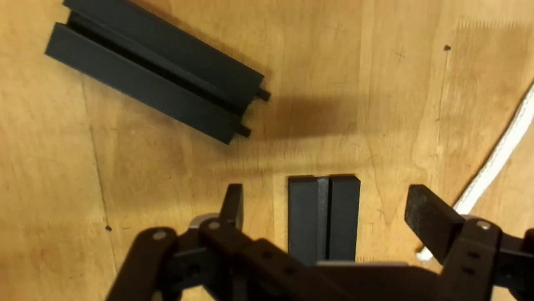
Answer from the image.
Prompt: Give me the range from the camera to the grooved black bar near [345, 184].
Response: Roughly 27.6 centimeters.

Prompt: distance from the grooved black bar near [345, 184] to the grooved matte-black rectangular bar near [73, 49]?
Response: Roughly 24.5 centimeters.

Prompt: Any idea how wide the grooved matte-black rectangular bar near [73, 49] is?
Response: Roughly 2.5 centimeters.

